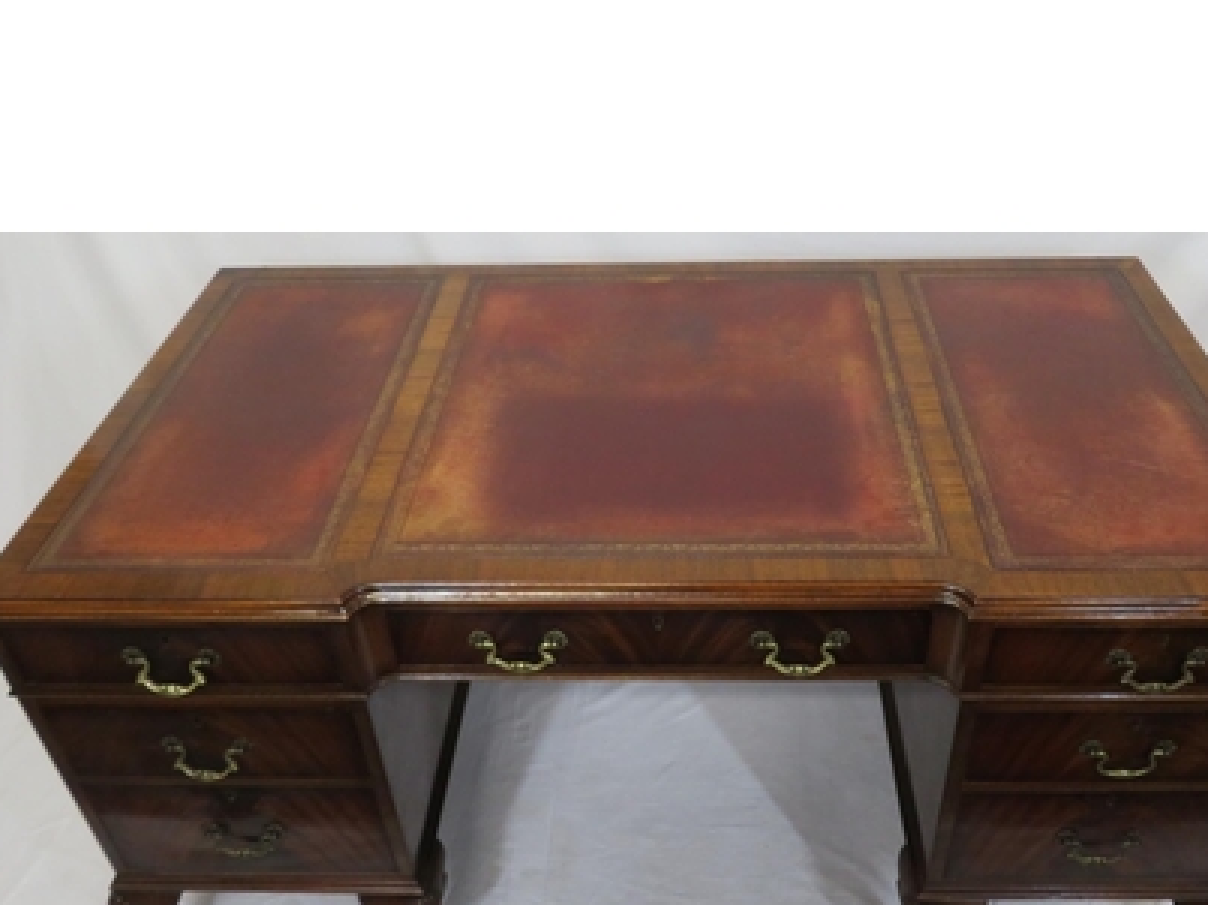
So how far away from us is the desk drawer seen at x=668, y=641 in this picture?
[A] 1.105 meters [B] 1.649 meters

[B] 1.649 meters

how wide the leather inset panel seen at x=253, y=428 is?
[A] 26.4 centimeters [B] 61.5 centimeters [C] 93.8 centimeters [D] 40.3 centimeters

[A] 26.4 centimeters

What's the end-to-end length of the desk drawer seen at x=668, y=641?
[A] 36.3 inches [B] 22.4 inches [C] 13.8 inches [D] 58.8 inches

[B] 22.4 inches

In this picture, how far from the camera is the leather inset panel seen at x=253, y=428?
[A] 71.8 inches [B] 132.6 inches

[A] 71.8 inches

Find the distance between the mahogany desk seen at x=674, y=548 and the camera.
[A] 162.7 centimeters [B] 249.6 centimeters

[A] 162.7 centimeters

